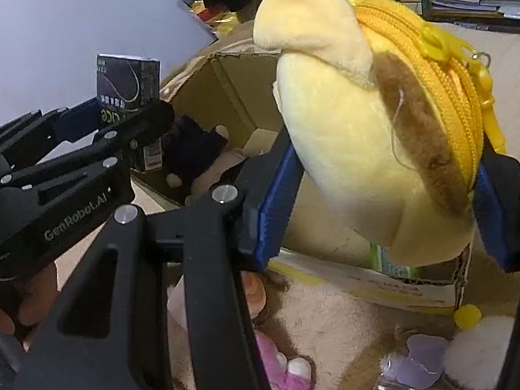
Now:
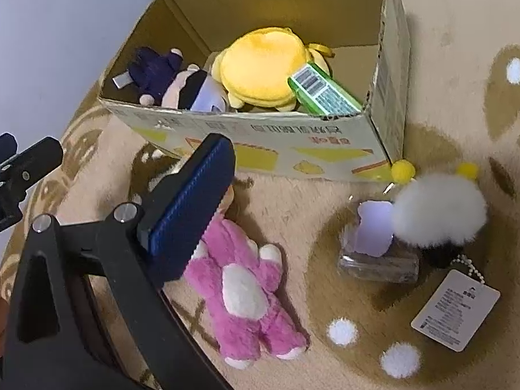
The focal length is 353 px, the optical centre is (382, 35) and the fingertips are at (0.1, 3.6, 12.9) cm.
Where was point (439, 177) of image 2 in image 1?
[502, 322]
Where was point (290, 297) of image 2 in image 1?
out of view
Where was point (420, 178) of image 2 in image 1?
[483, 322]
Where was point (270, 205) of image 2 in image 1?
[305, 316]
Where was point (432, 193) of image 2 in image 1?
[497, 342]
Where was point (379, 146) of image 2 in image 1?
[452, 299]
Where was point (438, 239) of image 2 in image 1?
[491, 389]
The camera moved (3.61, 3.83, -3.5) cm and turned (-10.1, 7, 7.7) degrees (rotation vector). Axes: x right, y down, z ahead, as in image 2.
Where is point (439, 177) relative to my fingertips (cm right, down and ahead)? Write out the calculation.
Match in image 1: (502, 322)
Lens distortion: too large to triangulate
Depth by eye ≈ 21.4 cm
Right of the camera ≈ 3.7 cm
Down from the camera ≈ 9.2 cm
Offset = (right, down, depth) - fingertips = (3.7, 9.2, 21.4) - (0.1, 3.6, 12.9) = (3.6, 5.6, 8.5) cm
Between the fingers? no
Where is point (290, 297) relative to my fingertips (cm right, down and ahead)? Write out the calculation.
Match in image 1: out of view, so can't triangulate
Depth by eye ≈ 20.3 cm
Right of the camera ≈ -6.9 cm
Down from the camera ≈ 19.6 cm
Offset = (right, down, depth) - fingertips = (-6.9, 19.6, 20.3) - (0.1, 3.6, 12.9) = (-7.0, 16.0, 7.4) cm
Between the fingers? no
